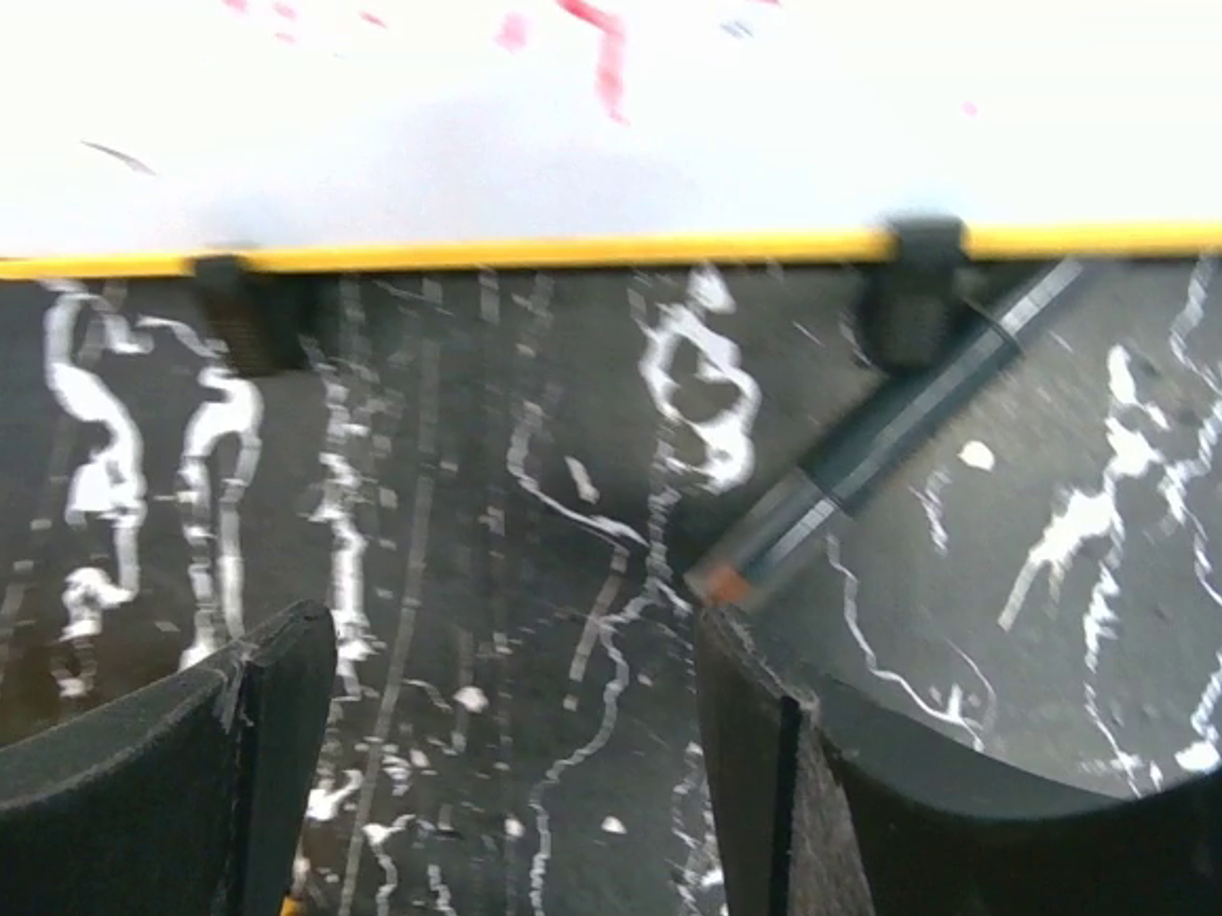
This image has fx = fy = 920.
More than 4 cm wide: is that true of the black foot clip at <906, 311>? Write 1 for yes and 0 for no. 0
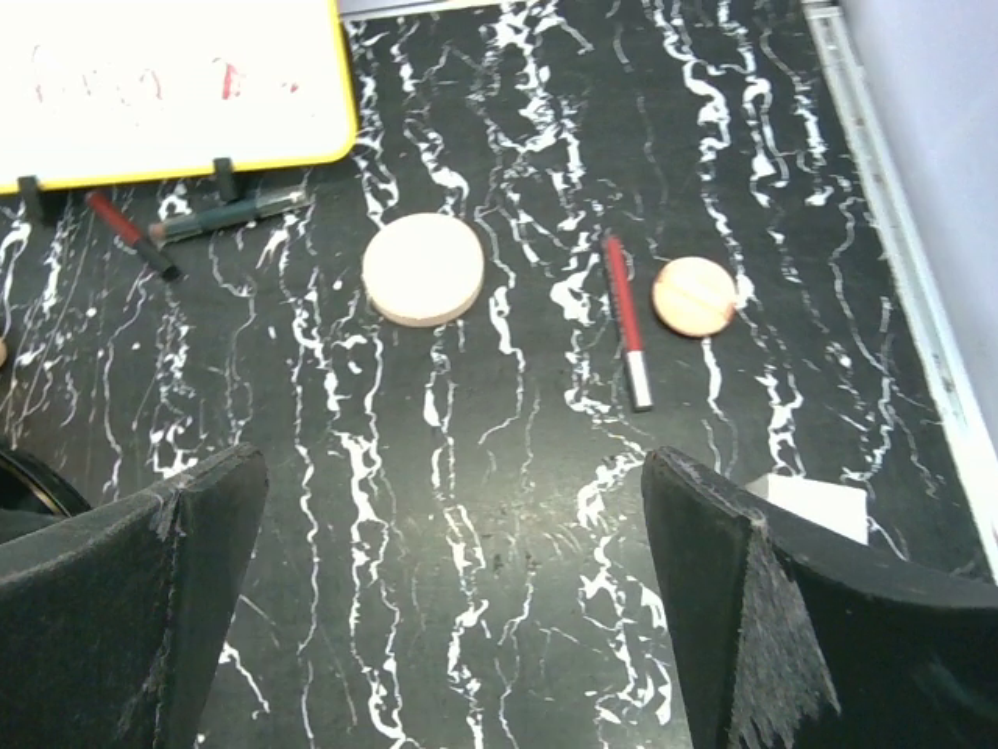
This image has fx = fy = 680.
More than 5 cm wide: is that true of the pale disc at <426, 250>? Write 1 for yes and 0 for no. 1
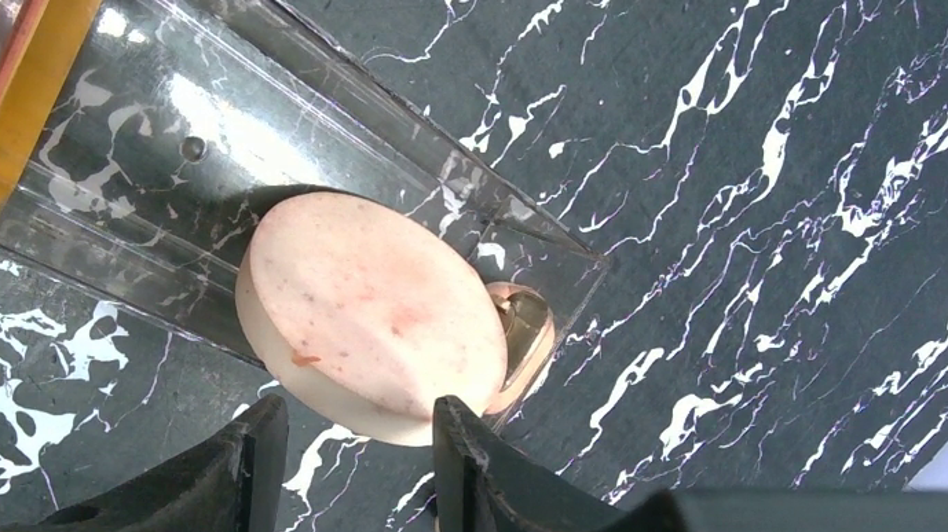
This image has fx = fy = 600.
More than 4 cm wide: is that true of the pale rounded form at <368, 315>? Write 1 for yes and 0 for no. 1
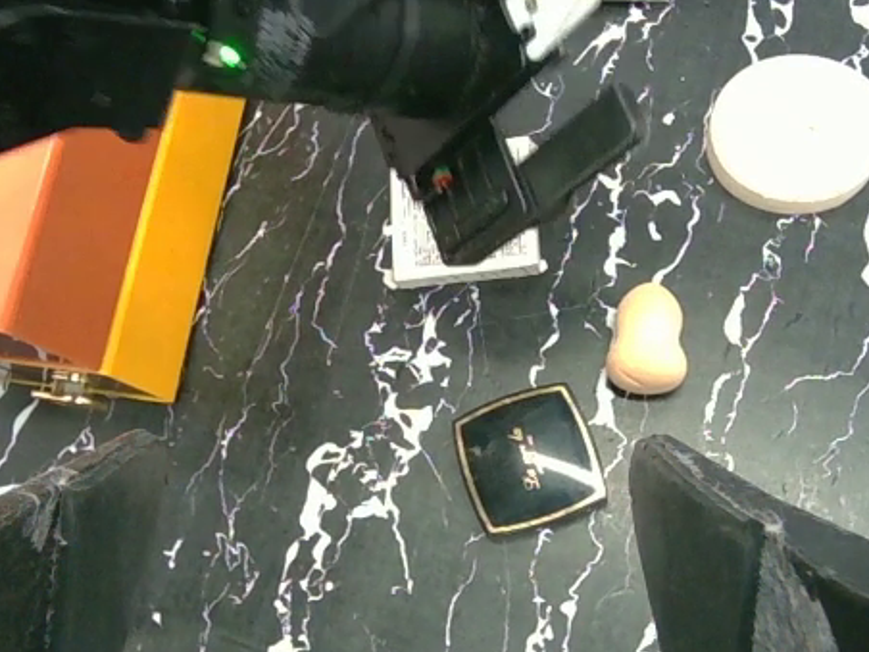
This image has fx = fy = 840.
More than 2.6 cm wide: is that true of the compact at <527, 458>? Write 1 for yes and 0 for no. 1
